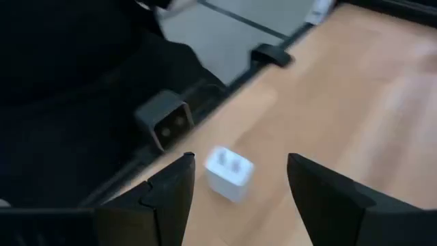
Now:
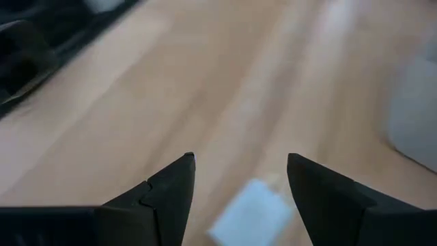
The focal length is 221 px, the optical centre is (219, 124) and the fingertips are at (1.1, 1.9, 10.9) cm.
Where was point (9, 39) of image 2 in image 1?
[173, 115]
